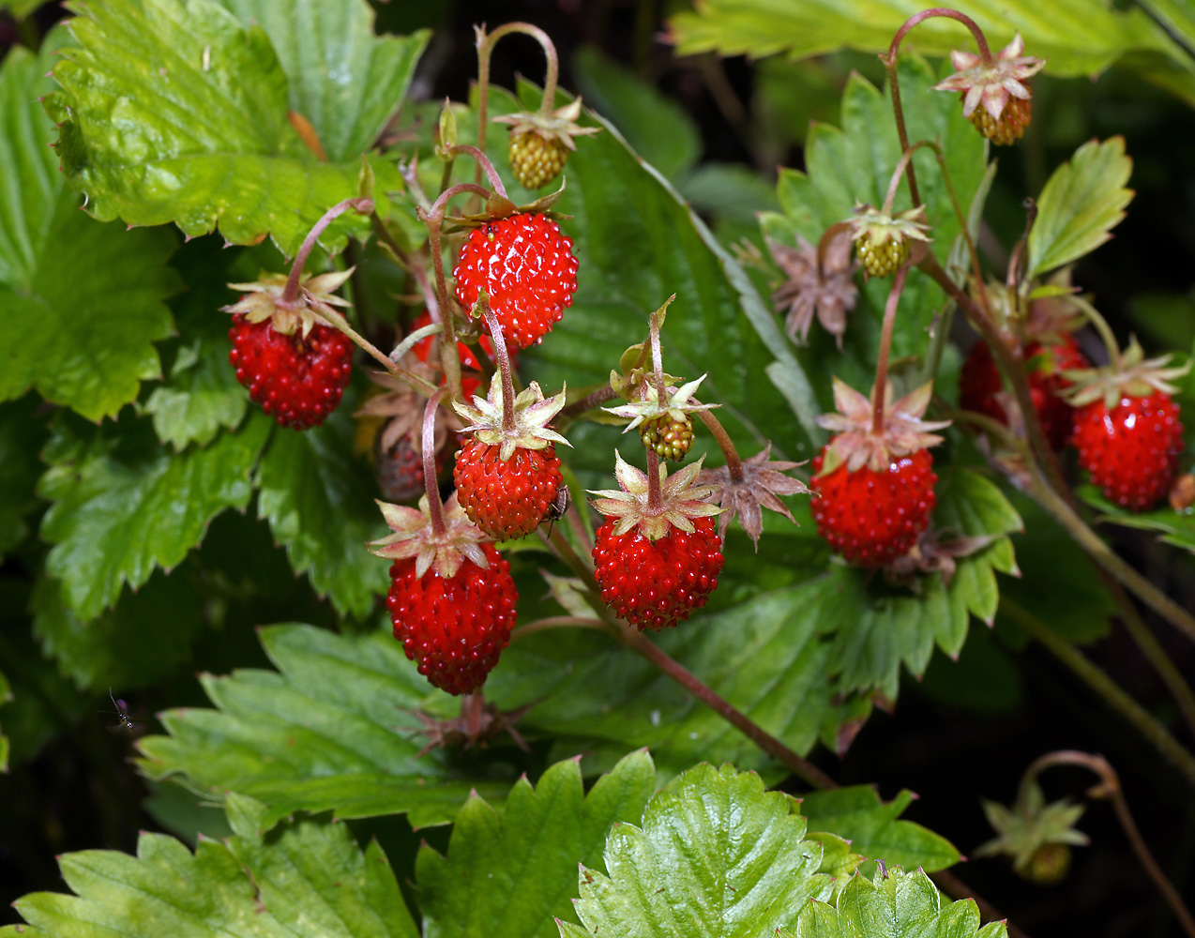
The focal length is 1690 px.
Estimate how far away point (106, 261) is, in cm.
18.9
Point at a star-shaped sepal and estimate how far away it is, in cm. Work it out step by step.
Location: (671, 500)
Opposite edges: (593, 502), (719, 508)
Span in pixels = sqrt((719 - 593)**2 + (508 - 502)**2) = 126 px
True span ~ 1.1 cm
Distance from the camera = focal length * true span / span in pixels = 1690 * 1.1 / 126 = 14.8 cm
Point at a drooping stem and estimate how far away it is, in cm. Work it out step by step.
Location: (884, 352)
Opposite edges: (873, 432), (902, 266)
Span in pixels = sqrt((902 - 873)**2 + (432 - 266)**2) = 169 px
True span ~ 1.7 cm
Distance from the camera = focal length * true span / span in pixels = 1690 * 1.7 / 169 = 17.0 cm
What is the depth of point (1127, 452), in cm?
18.9
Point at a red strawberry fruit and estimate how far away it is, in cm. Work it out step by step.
Location: (446, 596)
Opposite edges: (422, 500), (476, 688)
Span in pixels = sqrt((476 - 422)**2 + (688 - 500)**2) = 196 px
True span ~ 1.8 cm
Distance from the camera = focal length * true span / span in pixels = 1690 * 1.8 / 196 = 15.5 cm
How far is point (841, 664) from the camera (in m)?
0.190
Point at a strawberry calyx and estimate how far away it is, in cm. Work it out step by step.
Location: (286, 309)
Opposite edges: (220, 308), (347, 300)
Span in pixels = sqrt((347 - 220)**2 + (308 - 300)**2) = 127 px
True span ~ 1.2 cm
Distance from the camera = focal length * true span / span in pixels = 1690 * 1.2 / 127 = 16.0 cm
